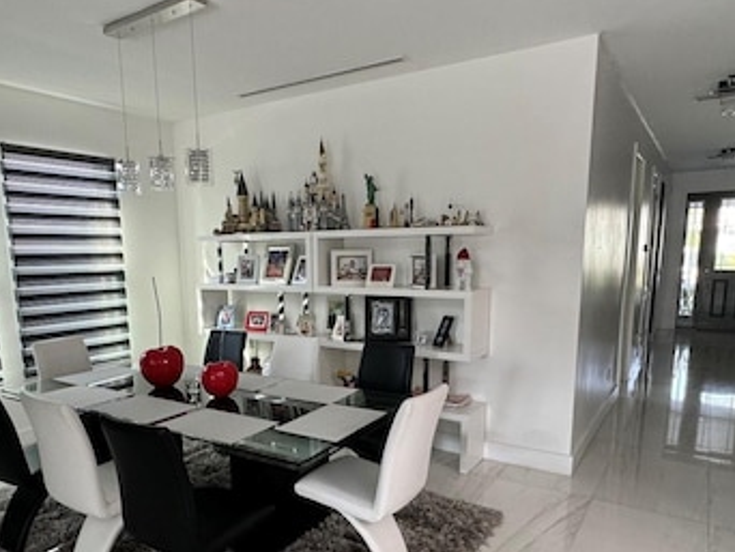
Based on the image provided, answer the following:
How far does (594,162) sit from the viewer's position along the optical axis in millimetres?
3493

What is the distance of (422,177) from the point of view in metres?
3.88

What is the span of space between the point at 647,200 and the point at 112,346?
550cm

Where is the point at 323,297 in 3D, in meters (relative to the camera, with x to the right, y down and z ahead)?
(-0.36, 0.20, 4.30)

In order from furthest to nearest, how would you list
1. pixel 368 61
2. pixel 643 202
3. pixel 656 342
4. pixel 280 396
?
1. pixel 656 342
2. pixel 643 202
3. pixel 368 61
4. pixel 280 396

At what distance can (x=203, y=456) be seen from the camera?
3523 millimetres

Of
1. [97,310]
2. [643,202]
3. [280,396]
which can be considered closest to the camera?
[280,396]

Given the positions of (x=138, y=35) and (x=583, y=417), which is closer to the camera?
(x=138, y=35)

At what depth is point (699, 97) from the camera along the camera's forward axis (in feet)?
15.2

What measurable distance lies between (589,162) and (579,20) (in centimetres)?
74

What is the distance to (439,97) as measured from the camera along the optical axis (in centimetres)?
380

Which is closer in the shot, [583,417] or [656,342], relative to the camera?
[583,417]

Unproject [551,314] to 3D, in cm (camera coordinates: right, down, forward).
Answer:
(113, 27, 350)

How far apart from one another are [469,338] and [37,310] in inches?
126

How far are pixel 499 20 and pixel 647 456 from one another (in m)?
2.91

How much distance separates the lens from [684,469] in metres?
3.53

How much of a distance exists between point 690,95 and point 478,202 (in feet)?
7.11

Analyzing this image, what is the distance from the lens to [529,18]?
3.07 m

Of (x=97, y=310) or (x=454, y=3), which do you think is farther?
(x=97, y=310)

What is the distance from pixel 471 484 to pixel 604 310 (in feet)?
6.01

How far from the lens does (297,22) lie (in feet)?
9.92

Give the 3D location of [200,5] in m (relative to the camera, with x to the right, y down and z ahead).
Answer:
(-0.81, -1.26, 2.73)

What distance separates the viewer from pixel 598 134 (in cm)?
353
